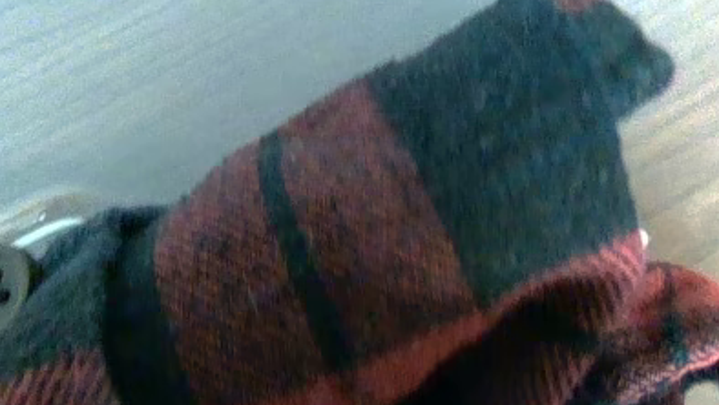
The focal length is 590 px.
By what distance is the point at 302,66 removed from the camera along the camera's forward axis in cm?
16.9

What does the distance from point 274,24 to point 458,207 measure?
0.124m

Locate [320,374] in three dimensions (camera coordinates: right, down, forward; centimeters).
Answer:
(-0.4, 1.9, 6.4)

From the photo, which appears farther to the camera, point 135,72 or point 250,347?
point 135,72

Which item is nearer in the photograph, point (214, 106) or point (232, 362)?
point (232, 362)

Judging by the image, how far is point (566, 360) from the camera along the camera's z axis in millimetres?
66

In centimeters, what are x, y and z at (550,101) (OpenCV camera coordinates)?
(2.1, -1.1, 6.5)

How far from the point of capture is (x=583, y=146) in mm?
63

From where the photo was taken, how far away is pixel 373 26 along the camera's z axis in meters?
0.171

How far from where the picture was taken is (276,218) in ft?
0.219

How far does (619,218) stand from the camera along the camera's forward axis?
2.50 inches

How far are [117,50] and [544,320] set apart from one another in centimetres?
14.8

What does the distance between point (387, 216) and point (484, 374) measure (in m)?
0.022

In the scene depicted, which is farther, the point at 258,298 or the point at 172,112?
the point at 172,112

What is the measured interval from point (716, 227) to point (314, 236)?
0.138 meters

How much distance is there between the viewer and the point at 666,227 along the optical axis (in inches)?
6.25

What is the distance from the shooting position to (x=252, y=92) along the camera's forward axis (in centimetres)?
16.8

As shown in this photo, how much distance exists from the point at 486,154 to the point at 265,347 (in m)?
0.032

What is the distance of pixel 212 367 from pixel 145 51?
0.130 m

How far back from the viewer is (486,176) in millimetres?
63

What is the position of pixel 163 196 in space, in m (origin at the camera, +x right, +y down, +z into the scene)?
(-0.054, -0.002, 0.164)
